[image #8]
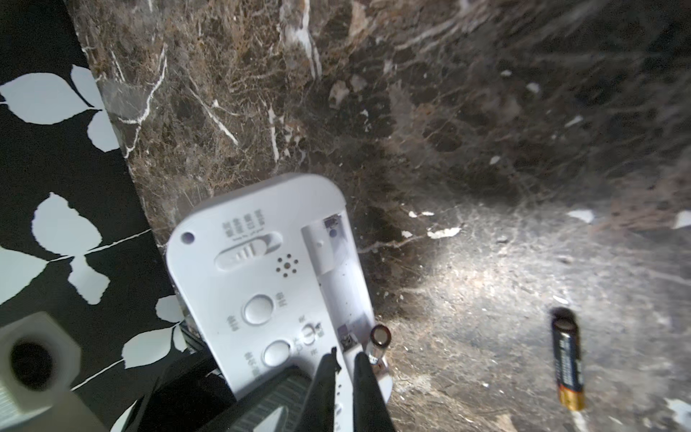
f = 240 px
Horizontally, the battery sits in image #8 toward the right.
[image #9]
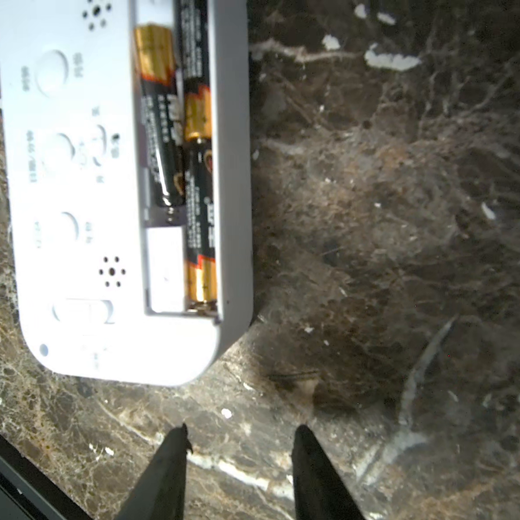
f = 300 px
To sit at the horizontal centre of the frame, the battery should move right.
